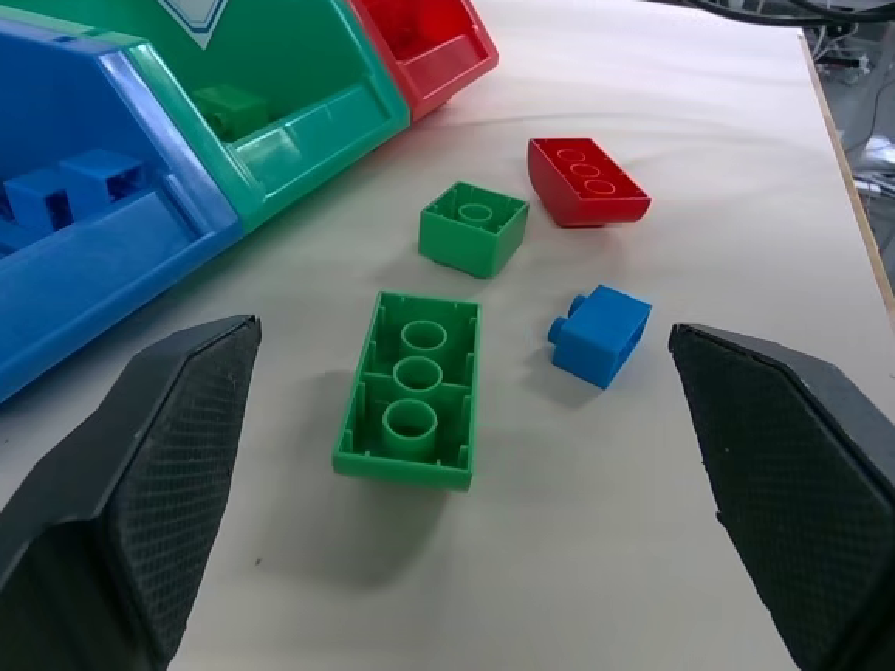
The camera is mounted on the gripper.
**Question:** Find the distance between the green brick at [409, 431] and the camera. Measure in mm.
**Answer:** 151

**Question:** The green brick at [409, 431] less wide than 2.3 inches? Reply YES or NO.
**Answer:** YES

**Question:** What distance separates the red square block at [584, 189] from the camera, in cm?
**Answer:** 25.6

